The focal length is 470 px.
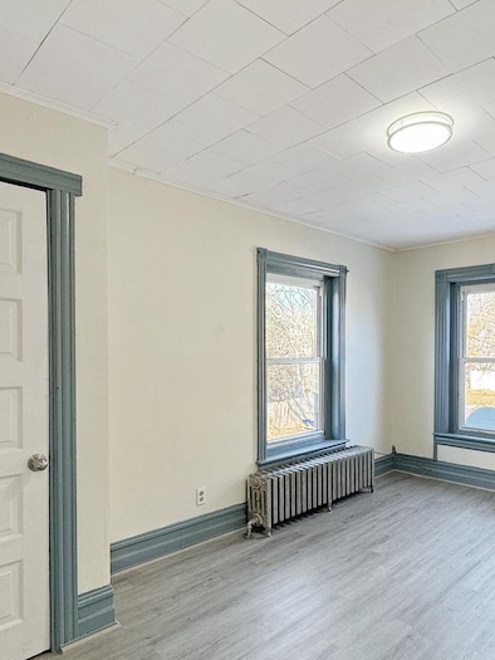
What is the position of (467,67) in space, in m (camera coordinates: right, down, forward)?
(0.96, -1.10, 2.19)

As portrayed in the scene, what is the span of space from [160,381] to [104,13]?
82.8 inches

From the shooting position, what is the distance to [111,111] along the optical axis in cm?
267

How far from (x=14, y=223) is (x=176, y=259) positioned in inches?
53.0

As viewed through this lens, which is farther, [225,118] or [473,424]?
[473,424]

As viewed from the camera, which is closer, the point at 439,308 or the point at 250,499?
the point at 250,499

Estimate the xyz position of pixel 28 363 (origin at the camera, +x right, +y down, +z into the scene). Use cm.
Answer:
(-104, 19, 235)

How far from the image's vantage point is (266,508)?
3701mm

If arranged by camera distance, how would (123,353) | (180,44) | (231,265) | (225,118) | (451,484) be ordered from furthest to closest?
(451,484), (231,265), (123,353), (225,118), (180,44)

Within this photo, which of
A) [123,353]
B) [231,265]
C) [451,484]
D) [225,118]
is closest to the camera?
[225,118]

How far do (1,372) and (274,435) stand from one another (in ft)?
8.80

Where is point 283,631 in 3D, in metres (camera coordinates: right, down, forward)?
(0.19, 1.63, 2.31)

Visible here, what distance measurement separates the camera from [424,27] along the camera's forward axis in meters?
1.95

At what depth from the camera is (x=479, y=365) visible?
5184mm

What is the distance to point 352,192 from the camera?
3839mm

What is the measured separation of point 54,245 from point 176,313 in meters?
1.20

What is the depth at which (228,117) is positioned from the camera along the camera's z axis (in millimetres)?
2711

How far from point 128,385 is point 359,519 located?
2349 millimetres

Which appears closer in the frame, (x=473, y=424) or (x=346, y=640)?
(x=346, y=640)

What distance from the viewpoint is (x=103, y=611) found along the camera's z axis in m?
2.40

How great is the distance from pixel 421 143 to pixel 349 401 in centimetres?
299

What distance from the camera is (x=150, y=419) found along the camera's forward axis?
3.34 meters

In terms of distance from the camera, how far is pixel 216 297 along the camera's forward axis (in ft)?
12.6
